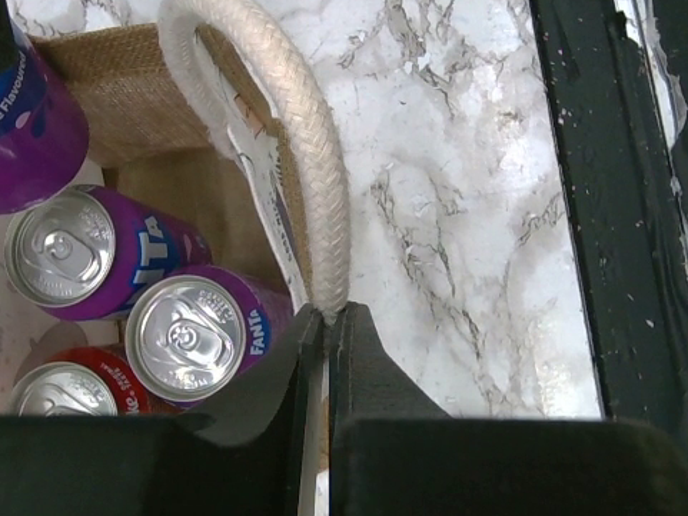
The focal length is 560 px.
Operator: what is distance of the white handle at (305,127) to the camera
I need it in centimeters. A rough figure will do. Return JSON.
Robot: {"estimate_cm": 12}
